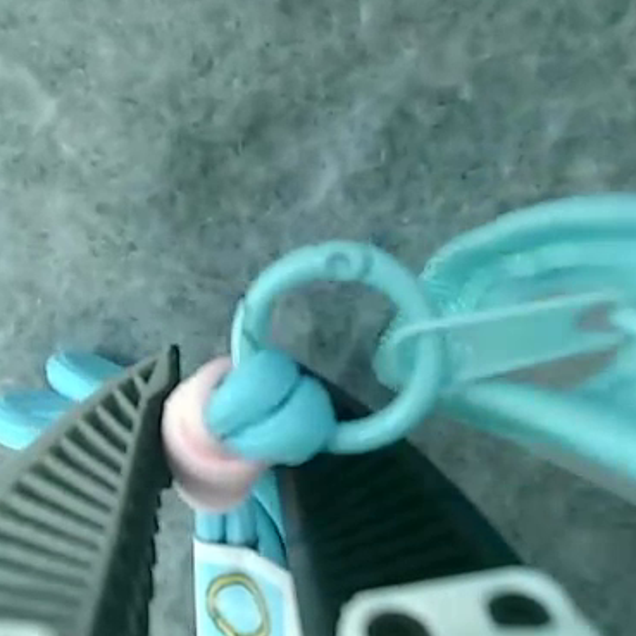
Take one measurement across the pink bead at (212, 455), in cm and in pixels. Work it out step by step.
Physical size ~ 1.9 cm
Endpoints: (188, 378), (230, 508)
Size in the image = sqrt((230 - 188)**2 + (508 - 378)**2) = 137 px
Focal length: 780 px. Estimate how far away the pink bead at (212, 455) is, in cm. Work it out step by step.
Distance from the camera = focal length * physical size / size in the image = 780 * 1.9 / 137 = 10.8 cm
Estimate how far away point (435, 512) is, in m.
0.092
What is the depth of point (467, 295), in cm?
12.1
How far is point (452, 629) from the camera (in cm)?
7.1
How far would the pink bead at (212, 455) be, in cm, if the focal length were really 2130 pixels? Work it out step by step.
Distance from the camera = focal length * physical size / size in the image = 2130 * 1.9 / 137 = 29.5 cm
